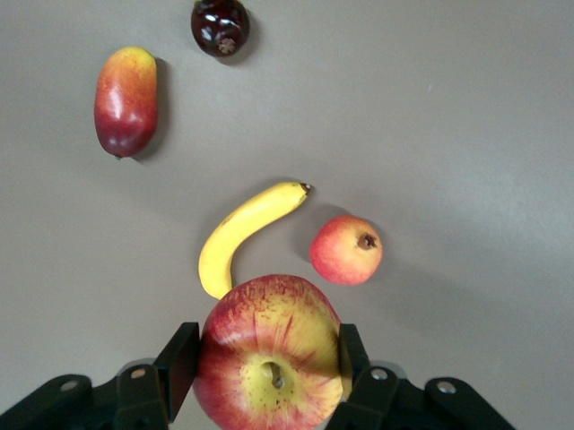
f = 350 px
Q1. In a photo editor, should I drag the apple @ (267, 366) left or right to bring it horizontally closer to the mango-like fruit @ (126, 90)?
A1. left

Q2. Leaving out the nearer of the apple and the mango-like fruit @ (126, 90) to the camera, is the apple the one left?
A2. no

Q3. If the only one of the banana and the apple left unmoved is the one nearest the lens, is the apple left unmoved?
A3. yes

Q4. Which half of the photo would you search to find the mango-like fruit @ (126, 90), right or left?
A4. left

